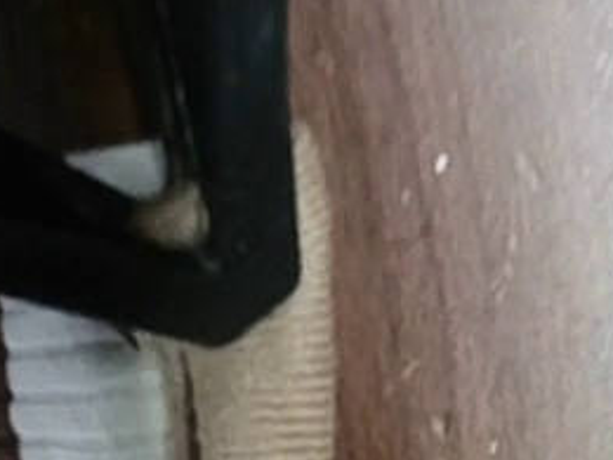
Seen from the camera, pixel [371, 123] lies at a depth of 11 centimetres.
The distance from the camera to pixel [232, 314] is 10 centimetres.
The z-distance from the camera to pixel [364, 166] is 11 centimetres.
The z-distance from the camera to pixel [515, 187] is 10 centimetres.
